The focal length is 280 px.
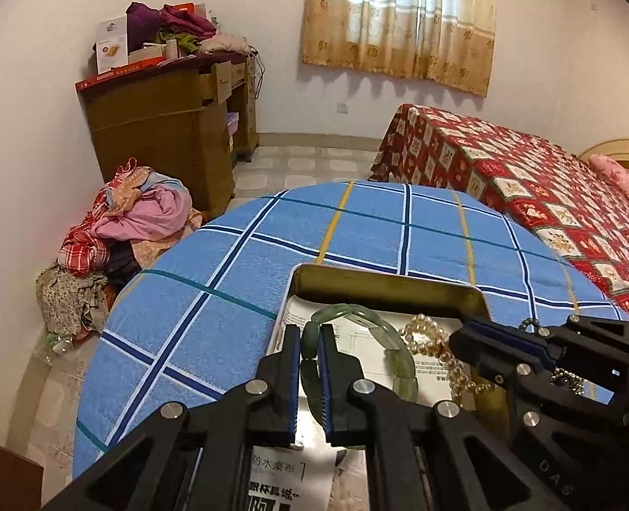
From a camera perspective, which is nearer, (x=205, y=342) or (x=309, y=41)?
(x=205, y=342)

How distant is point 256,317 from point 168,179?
101.4cm

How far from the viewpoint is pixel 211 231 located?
0.275 metres

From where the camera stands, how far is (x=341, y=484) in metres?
0.120

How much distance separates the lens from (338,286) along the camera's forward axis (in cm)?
20.5

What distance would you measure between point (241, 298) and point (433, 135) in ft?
2.956

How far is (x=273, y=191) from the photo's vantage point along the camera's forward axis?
154.8 cm

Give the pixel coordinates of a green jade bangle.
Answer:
(385, 341)

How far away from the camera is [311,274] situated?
0.658 ft

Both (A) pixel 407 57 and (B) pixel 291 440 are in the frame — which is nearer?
(B) pixel 291 440

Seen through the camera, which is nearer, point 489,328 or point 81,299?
point 489,328

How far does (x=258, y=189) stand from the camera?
60.99 inches

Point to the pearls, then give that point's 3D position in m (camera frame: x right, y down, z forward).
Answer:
(435, 347), at (0.078, 0.059, 0.159)

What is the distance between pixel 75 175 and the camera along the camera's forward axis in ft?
2.581

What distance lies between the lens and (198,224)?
105.3 centimetres

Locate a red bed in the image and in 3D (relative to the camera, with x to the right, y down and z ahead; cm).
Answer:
[527,177], at (54.4, -20.2, 52.9)

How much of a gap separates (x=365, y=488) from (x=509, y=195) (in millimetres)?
590

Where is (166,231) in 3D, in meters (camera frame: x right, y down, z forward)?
(-0.542, -0.092, 0.908)

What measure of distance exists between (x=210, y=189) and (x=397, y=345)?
1.144 meters

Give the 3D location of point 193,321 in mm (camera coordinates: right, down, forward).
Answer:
(-92, 50, 193)

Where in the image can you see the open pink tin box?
(385,279)

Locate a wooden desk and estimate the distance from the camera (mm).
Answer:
(168, 132), 892 mm
